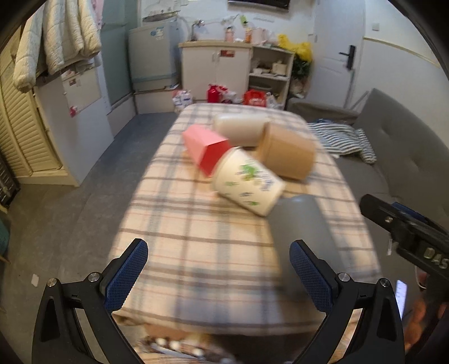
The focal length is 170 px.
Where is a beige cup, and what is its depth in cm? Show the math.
Location: (240, 178)
Endpoints: (218, 162), (275, 203)
Size in the image = sqrt((275 - 218)^2 + (203 - 162)^2) = 70 px
Physical size ≈ 8.6 cm
Distance from the camera = focal length * physical size / size in the image = 170 * 8.6 / 70 = 20.9 cm
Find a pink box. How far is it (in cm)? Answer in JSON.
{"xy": [206, 146], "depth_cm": 24.3}
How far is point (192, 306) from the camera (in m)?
0.15
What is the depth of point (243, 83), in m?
1.58
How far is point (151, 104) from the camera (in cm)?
167.0
